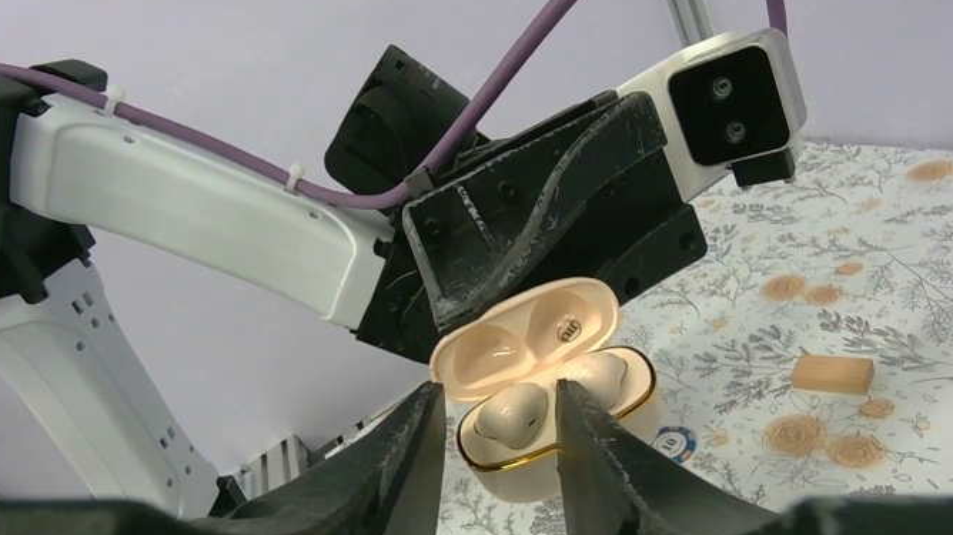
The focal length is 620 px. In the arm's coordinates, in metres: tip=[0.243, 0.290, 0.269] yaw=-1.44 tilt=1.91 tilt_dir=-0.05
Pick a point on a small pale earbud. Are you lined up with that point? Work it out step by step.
Small pale earbud: pixel (511, 415)
Spot straight below the gripper: (503, 402)
Error right in the picture ≈ 0.001 m
Error up in the picture ≈ -0.003 m
Picture right, in the arm's axes = (cos(yaw), sin(yaw)) = (cos(-1.44), sin(-1.44)) = (0.130, -0.991)
Picture up, in the arm's axes = (-sin(yaw), cos(yaw)) = (0.991, 0.130)
Move = error right · picture right + error up · picture up = 0.001 · (0.130, -0.991) + (-0.003) · (0.991, 0.130) = (-0.003, -0.001) m
Target = tip + move = (0.243, 0.290) + (-0.003, -0.001) = (0.240, 0.289) m
Length of the move = √((-0.003)² + (-0.001)²) = 0.003 m
Lined up (within 0.02 m)? 0.003 < 0.02, so yes
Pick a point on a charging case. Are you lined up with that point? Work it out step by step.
Charging case: pixel (552, 325)
Spot straight below the gripper: (503, 402)
Error right in the picture ≈ 0.016 m
Error up in the picture ≈ 0.020 m
Picture right, in the arm's axes = (cos(yaw), sin(yaw)) = (cos(-1.44), sin(-1.44)) = (0.130, -0.991)
Picture up, in the arm's axes = (-sin(yaw), cos(yaw)) = (0.991, 0.130)
Move = error right · picture right + error up · picture up = 0.016 · (0.130, -0.991) + 0.020 · (0.991, 0.130) = (0.022, -0.013) m
Target = tip + move = (0.243, 0.290) + (0.022, -0.013) = (0.265, 0.277) m
Length of the move = √(0.022² + (-0.013)²) = 0.026 m
Lined up (within 0.02 m)? 0.026 ≥ 0.02, so no
